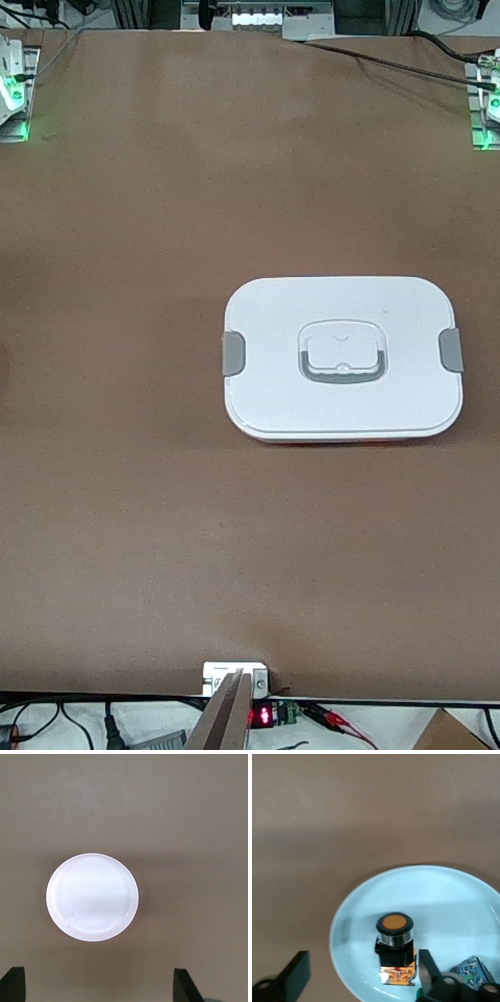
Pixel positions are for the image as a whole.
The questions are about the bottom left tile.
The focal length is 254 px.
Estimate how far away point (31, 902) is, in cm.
52.6
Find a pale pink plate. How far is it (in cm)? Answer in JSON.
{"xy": [93, 897], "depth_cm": 52.7}
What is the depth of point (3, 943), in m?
0.54
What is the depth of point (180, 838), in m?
0.51
